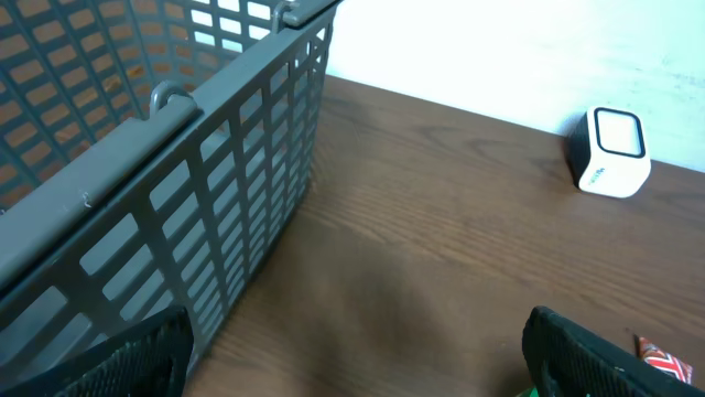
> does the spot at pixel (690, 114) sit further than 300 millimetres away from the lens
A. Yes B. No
A.
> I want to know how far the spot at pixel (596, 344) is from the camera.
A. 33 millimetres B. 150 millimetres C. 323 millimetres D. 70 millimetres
D.
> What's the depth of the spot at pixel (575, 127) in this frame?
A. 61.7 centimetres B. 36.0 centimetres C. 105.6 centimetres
A.
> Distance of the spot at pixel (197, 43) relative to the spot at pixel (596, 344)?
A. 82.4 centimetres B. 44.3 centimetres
B.
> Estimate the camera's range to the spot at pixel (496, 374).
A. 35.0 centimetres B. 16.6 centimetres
A.
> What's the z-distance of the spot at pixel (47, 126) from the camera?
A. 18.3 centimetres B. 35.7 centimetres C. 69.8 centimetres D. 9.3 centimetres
B.
